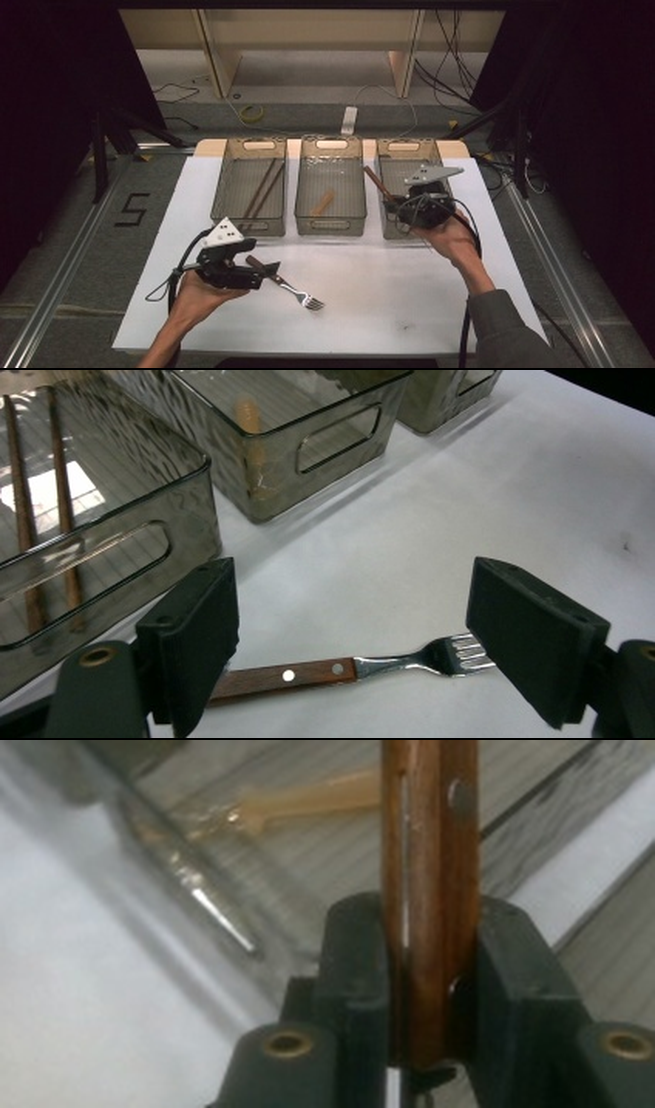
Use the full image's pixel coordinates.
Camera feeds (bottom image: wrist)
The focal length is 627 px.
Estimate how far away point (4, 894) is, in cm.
27.7
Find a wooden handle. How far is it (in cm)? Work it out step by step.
Pixel: (429, 773)
Edge pixels: (383, 815), (475, 815)
Size in pixels = 475 − 383 = 92 px
Actual size ≈ 1.3 cm
Distance = focal length × actual size ÷ size in pixels = 627 × 1.3 ÷ 92 = 8.9 cm
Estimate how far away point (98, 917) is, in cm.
27.1
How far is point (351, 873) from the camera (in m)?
0.286
